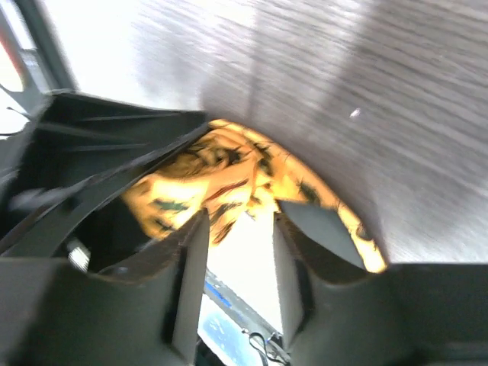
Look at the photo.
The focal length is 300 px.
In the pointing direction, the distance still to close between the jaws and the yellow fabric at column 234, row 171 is 0.015 metres.
